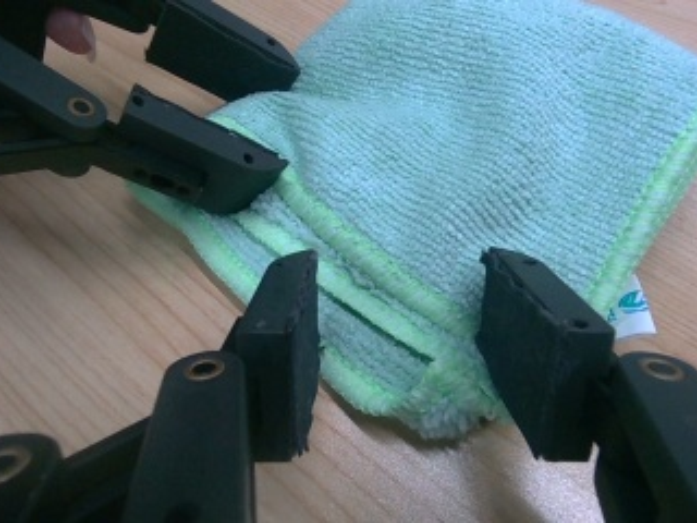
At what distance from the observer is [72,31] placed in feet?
0.44

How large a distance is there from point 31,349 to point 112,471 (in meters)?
0.08

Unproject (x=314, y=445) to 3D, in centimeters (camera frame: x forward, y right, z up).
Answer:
(10.3, -0.7, -4.0)

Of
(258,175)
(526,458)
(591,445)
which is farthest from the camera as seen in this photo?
(258,175)

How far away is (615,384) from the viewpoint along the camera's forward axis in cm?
6.4

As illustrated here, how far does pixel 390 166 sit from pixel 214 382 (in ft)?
0.20

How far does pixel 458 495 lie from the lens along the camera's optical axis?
0.10 meters

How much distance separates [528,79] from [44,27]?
12.8cm

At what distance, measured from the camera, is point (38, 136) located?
100mm

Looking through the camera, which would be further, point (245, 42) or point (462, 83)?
point (245, 42)

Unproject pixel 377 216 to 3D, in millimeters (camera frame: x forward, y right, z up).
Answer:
(115, 7, 11)

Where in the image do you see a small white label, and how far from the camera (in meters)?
[634, 306], 0.114 meters

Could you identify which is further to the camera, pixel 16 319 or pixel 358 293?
pixel 16 319

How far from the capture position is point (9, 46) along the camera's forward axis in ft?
0.32

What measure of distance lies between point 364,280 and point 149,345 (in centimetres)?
5.8

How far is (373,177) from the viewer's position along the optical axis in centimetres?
11.2

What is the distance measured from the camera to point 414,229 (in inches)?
4.27

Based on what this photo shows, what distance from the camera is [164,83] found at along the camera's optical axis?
18.0cm
